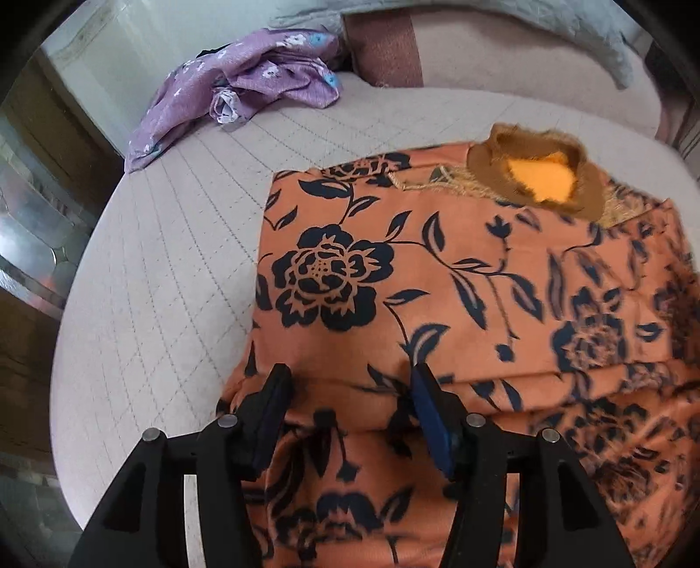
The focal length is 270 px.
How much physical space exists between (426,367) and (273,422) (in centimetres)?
6.7

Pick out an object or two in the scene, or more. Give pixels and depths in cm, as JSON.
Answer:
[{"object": "quilted bed", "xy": [153, 271], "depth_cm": 22.5}, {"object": "crumpled purple floral garment", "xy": [245, 88], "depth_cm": 24.5}]

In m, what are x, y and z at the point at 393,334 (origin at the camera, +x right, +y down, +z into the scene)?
(0.022, 0.017, 0.134)

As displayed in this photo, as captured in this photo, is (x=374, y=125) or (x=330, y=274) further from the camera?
(x=374, y=125)

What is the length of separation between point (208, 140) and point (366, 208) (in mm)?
311

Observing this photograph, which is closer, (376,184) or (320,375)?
(320,375)

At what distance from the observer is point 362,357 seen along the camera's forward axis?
0.125 meters

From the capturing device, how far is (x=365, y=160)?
0.208 meters

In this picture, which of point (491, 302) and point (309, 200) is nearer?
point (491, 302)

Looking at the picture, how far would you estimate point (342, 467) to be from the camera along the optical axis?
0.107 meters

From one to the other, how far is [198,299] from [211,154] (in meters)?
0.231

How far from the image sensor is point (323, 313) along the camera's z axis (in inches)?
5.40

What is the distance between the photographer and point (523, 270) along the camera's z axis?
0.140 metres

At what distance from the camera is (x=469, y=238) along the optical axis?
0.521 feet

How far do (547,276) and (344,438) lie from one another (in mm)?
150

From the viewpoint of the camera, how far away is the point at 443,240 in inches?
6.39

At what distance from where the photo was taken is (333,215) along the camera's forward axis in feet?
0.591

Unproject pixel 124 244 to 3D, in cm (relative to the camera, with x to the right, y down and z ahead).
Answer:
(-31.1, -7.7, 26.6)
